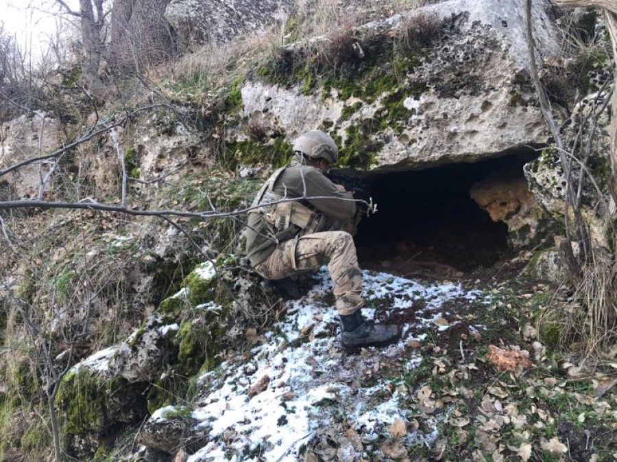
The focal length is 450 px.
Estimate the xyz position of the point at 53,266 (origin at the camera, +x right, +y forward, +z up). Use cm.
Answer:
(-316, 553, -44)

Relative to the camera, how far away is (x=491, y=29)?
4277 mm

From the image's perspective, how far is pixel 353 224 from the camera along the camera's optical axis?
5004 millimetres

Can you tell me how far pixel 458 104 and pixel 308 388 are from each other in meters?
2.98

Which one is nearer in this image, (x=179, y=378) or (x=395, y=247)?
(x=179, y=378)

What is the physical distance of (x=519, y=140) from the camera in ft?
13.6

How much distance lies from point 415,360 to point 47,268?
465 cm

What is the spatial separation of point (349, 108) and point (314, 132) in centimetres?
105

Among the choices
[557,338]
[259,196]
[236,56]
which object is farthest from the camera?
[236,56]

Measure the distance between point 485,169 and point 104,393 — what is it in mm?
4697

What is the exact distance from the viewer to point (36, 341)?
4.85 metres

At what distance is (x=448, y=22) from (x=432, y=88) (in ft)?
2.37

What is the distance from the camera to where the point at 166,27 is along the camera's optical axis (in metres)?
8.73

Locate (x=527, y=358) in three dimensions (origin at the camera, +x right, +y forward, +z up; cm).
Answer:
(153, 313, -89)

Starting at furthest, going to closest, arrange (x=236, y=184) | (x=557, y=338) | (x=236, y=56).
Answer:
1. (x=236, y=56)
2. (x=236, y=184)
3. (x=557, y=338)

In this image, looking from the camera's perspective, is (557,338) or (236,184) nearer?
(557,338)

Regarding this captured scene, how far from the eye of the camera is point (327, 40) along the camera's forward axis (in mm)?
4973

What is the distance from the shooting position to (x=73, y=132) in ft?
24.7

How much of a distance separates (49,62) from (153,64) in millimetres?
2245

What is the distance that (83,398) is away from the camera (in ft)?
13.4

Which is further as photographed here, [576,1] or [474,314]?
[474,314]

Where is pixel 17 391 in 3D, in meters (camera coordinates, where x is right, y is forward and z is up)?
(-3.20, 4.93, -1.77)

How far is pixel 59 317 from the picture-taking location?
4.95 metres
